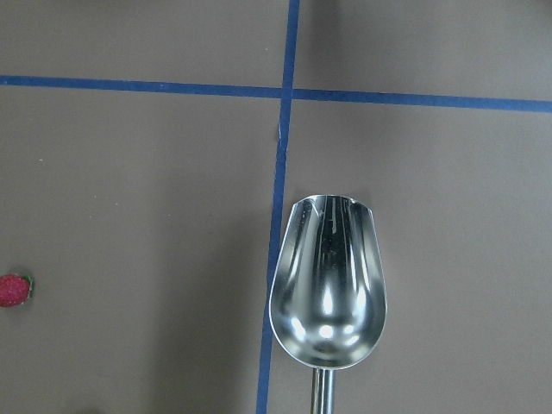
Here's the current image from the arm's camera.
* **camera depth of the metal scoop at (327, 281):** 0.351 m
